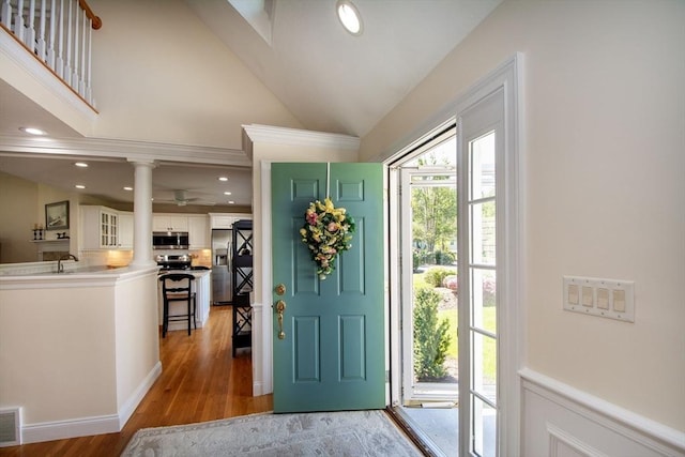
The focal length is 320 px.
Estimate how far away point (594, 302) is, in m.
0.960
